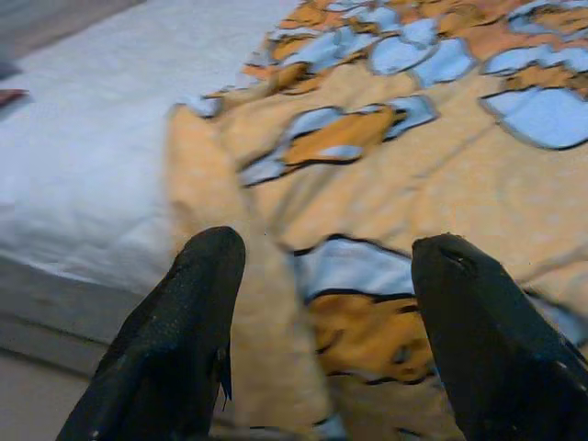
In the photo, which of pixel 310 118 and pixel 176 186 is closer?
pixel 176 186

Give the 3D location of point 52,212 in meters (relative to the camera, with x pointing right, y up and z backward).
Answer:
(-0.331, 0.012, -0.504)

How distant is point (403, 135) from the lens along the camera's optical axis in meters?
0.427

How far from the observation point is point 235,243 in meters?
0.095

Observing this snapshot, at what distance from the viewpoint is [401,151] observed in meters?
0.410

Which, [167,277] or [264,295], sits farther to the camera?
[264,295]

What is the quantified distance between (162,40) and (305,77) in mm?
525

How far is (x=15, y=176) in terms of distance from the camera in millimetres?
554

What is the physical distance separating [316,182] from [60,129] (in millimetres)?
494

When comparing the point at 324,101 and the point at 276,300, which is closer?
the point at 276,300

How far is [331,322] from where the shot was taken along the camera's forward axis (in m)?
0.365

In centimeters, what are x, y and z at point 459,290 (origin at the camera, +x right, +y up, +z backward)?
(3.3, -1.4, -7.6)

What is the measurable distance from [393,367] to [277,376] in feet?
0.369

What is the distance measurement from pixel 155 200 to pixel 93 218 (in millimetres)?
93

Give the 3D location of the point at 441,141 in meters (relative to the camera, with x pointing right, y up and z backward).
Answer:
(0.160, 0.089, -0.412)

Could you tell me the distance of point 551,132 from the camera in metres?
0.393

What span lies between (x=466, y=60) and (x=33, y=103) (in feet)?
2.588

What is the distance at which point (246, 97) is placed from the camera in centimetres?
52.5

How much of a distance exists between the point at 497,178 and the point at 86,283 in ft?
1.704

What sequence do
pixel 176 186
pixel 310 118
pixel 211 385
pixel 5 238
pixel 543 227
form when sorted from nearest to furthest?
pixel 211 385
pixel 543 227
pixel 176 186
pixel 310 118
pixel 5 238

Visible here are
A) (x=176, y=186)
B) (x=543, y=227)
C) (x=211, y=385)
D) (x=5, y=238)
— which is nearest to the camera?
(x=211, y=385)

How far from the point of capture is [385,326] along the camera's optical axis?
1.135 feet

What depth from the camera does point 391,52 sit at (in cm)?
59.6
